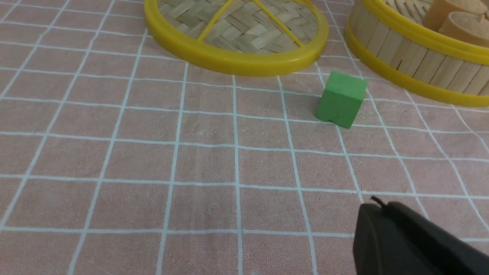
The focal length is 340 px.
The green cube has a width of 3.5 cm.
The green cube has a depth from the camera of 30.9 cm.
